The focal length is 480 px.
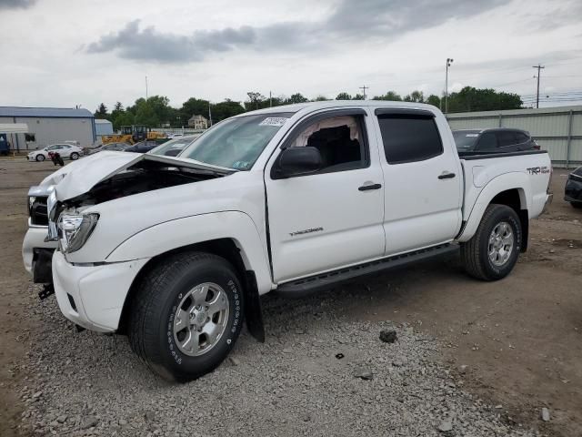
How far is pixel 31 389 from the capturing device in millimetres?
3418

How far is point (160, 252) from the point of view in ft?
10.4

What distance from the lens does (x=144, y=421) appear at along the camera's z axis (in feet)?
9.93

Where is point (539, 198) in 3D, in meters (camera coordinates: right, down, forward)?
(3.01, -0.24, 5.85)

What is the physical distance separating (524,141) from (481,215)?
9.22 m

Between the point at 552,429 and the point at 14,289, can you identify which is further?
the point at 14,289

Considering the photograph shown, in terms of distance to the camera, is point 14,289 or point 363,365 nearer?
point 363,365

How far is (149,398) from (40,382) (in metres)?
0.89

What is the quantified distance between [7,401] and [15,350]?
0.90 metres

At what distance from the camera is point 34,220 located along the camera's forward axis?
4.64 meters

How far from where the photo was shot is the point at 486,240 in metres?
5.25

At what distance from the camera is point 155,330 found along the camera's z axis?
3111 millimetres

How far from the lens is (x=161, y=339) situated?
3.13 metres

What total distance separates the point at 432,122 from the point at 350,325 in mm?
2219

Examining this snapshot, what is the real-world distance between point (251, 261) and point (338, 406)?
1.16 m

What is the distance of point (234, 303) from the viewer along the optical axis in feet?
11.6

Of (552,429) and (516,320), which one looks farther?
(516,320)

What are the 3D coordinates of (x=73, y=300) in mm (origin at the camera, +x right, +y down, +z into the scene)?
(-1391, 526, 3088)

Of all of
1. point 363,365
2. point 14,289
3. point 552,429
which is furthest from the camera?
point 14,289

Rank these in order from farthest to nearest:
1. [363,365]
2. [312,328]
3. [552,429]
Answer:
[312,328], [363,365], [552,429]

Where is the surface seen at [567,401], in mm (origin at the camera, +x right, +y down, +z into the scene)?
(1782, 1179, 3111)

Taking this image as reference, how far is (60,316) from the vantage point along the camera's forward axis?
4742mm

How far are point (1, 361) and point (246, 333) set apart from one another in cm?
196
